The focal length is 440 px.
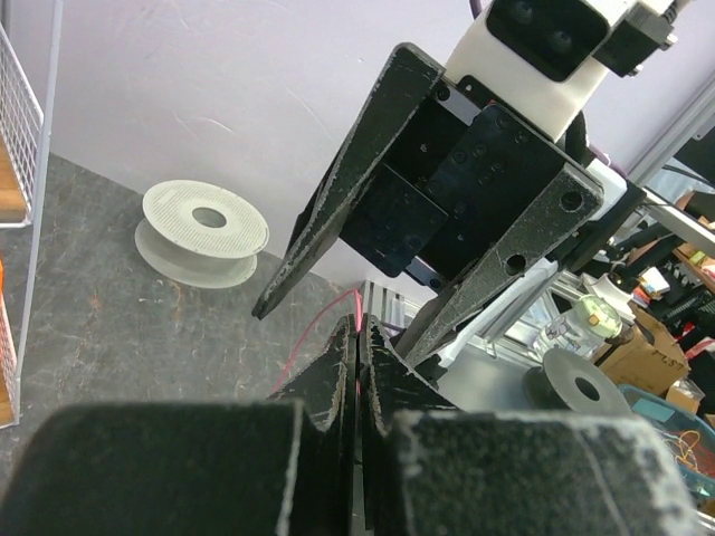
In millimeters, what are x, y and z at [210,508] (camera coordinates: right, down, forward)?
(-10, 16, 29)

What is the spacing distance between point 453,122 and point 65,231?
2.102 feet

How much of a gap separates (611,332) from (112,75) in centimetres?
105.4

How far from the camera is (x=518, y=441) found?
0.032m

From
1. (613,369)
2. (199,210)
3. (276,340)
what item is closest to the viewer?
(276,340)

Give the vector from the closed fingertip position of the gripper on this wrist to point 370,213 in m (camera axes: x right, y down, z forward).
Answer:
(0.005, -0.047, 0.070)

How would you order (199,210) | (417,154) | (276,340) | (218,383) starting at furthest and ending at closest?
(199,210)
(276,340)
(218,383)
(417,154)

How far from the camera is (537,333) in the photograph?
102.2 cm

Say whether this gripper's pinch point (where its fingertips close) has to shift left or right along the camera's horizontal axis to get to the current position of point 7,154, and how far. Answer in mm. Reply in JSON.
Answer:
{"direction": "left", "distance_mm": 266}

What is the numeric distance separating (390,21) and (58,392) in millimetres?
648

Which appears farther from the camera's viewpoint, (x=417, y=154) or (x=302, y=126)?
(x=302, y=126)

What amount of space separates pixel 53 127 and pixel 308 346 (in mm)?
596

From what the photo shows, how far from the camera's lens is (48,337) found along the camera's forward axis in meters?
0.500

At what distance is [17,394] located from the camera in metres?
0.395

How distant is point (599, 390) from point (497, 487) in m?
0.973

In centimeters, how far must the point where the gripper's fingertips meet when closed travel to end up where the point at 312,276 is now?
68.5

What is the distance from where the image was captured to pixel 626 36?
14.7cm

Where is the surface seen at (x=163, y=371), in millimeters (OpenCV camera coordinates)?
(-247, 126, 537)

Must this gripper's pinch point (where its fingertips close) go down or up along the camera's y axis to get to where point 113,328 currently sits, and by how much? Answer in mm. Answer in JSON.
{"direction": "down", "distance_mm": 56}

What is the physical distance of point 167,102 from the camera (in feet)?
2.391

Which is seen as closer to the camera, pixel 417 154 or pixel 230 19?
pixel 417 154

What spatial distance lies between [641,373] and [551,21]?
102.45 inches

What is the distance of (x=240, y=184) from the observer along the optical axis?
80.1cm

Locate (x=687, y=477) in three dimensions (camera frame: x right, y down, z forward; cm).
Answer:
(76.2, 49.2, 102.3)

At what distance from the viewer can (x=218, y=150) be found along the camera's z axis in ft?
2.524

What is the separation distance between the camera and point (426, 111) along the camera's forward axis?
19.8cm

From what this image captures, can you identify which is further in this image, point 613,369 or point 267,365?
point 613,369
